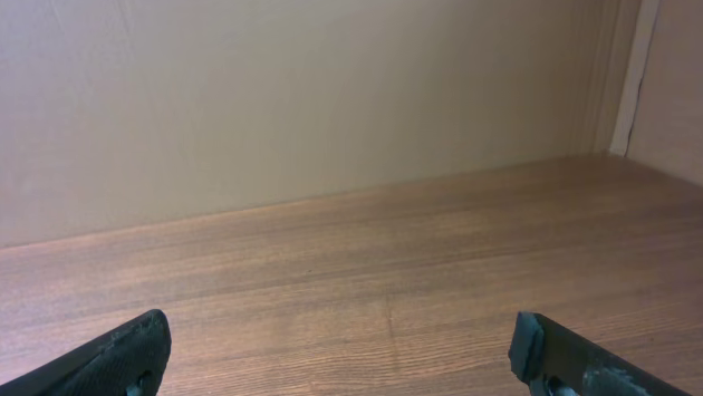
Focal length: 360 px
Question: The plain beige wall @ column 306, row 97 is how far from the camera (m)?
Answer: 0.564 m

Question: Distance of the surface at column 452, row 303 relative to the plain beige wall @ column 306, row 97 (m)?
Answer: 0.373 m

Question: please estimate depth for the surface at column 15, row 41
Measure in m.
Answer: 0.486 m

